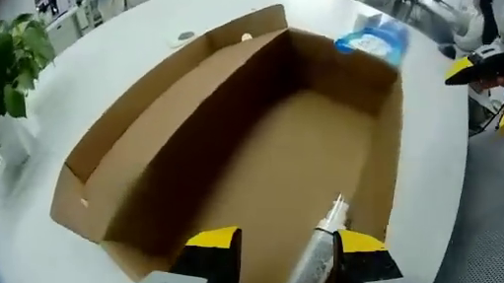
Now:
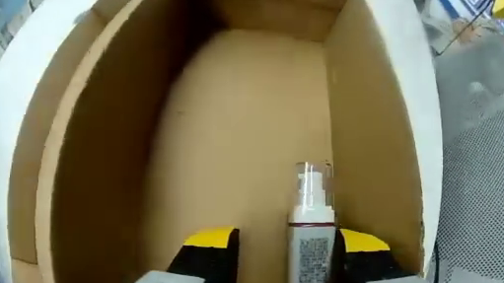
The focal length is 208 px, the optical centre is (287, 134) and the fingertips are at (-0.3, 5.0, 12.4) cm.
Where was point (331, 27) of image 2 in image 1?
[382, 104]
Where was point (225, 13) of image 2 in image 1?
[307, 74]
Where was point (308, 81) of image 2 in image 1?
[357, 143]
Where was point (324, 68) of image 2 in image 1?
[369, 136]
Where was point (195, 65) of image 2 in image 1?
[275, 113]
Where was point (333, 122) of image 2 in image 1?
[361, 180]
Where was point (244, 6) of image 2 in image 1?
[321, 73]
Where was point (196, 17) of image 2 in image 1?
[284, 72]
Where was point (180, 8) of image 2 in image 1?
[276, 64]
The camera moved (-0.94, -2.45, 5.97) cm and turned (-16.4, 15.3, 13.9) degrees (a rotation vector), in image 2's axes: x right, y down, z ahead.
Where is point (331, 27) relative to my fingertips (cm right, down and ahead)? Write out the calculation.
In image 1: (382, 104)
Lens distortion: too large to triangulate
Estimated depth ≈ 19.6 cm
Right of the camera ≈ 4.7 cm
Down from the camera ≈ -11.3 cm
From the fingertips = (right, down, depth) - fingertips = (4.7, -11.3, 19.6) - (-0.3, 5.0, 12.4) = (5.0, -16.3, 7.2) cm
Would closing now pinch that exact spot? no
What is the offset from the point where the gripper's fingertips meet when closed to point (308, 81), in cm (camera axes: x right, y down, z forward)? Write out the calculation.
In image 1: (357, 143)
Lens distortion: too large to triangulate
Estimated depth ≈ 19.7 cm
Right of the camera = (x - centre x) × depth / focal length = (308 - 287) × 19.7 / 208 = 2.0 cm
Down from the camera = (y - centre y) × depth / focal length = (81 - 134) × 19.7 / 208 = -5.0 cm
From the fingertips = (right, down, depth) - fingertips = (2.0, -5.0, 19.7) - (-0.3, 5.0, 12.4) = (2.3, -10.0, 7.3) cm
Would closing now pinch that exact spot? no
